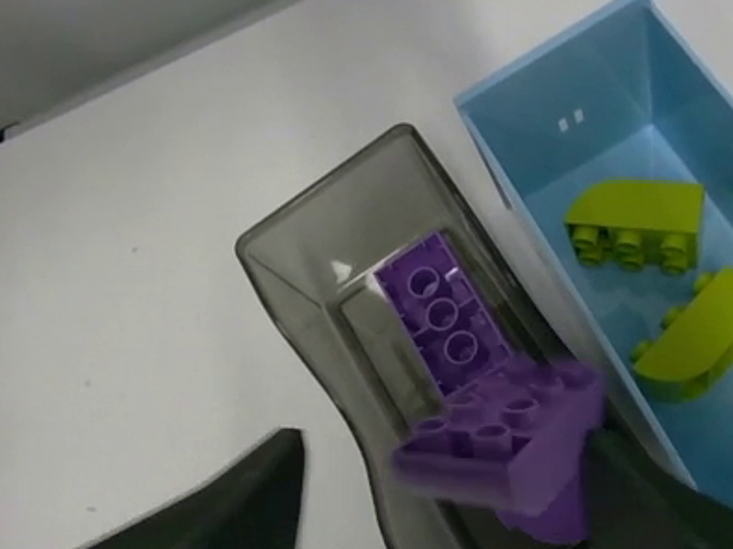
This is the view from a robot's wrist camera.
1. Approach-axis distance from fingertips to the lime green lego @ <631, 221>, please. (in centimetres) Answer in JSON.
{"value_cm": 12.0}
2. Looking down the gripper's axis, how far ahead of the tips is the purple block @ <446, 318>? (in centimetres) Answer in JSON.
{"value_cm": 10.8}
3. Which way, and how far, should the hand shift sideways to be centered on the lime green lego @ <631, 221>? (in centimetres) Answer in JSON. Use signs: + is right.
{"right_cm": 6.6}
